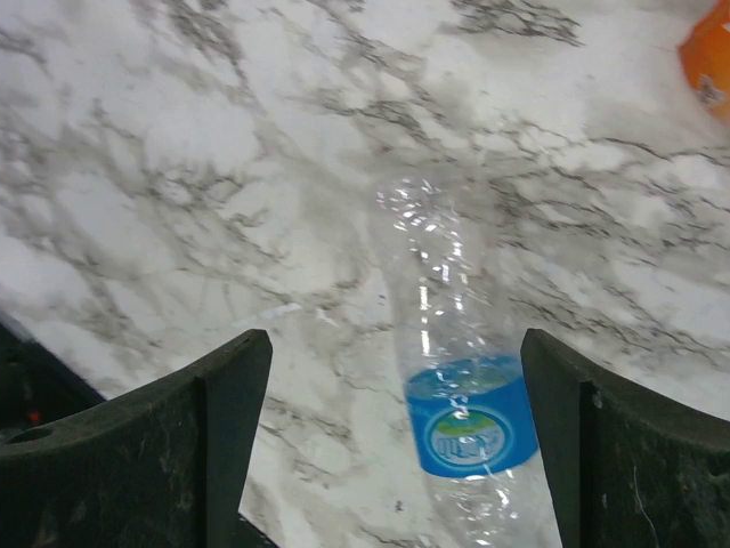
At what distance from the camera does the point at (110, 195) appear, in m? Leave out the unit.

0.396

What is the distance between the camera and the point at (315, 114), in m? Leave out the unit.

0.304

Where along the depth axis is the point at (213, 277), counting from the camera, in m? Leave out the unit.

0.358

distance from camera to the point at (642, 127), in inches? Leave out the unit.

8.7

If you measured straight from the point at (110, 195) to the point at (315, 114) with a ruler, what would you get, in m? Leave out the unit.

0.191

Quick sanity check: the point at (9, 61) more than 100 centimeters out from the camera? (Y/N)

N

